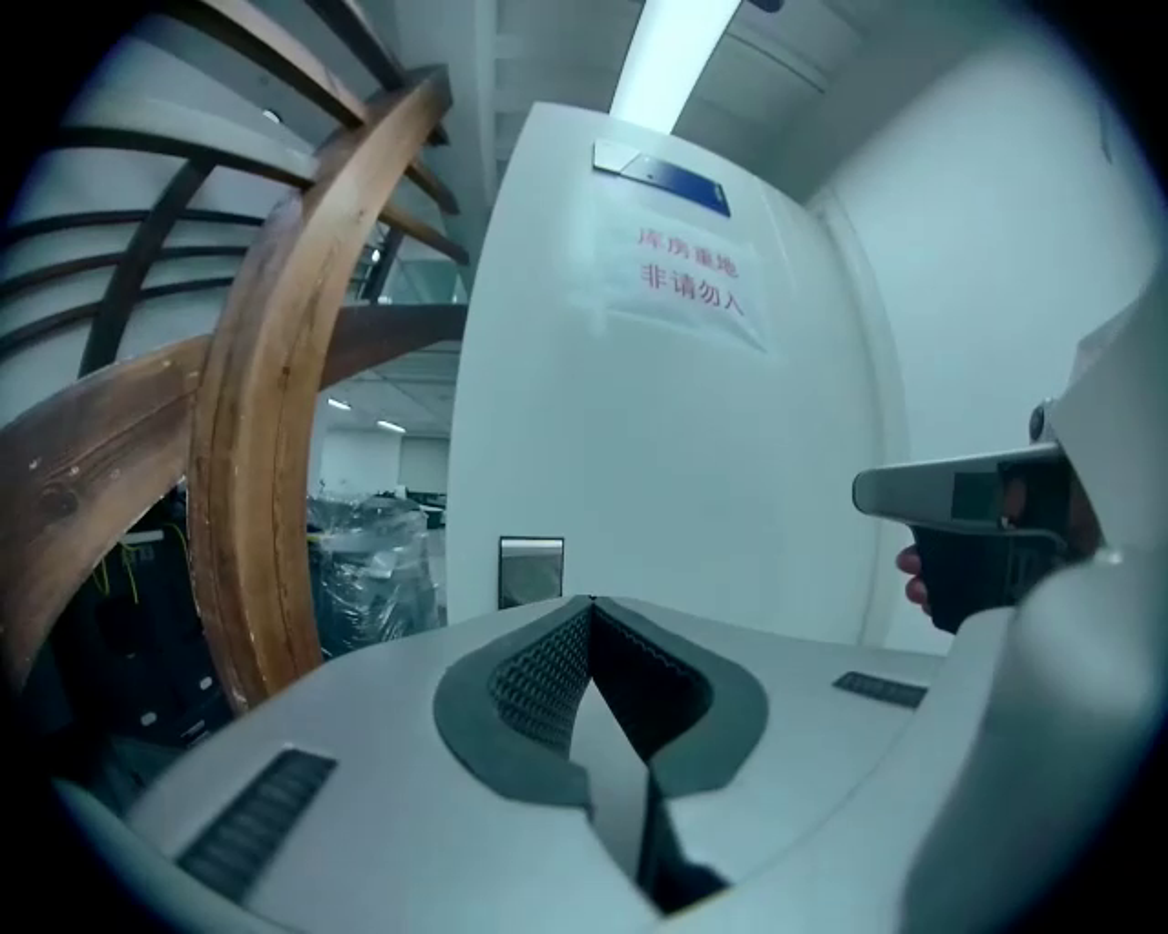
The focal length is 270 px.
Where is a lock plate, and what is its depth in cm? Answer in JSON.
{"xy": [531, 571], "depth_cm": 26.5}
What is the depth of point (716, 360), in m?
0.347
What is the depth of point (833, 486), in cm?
41.2
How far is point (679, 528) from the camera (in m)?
0.318
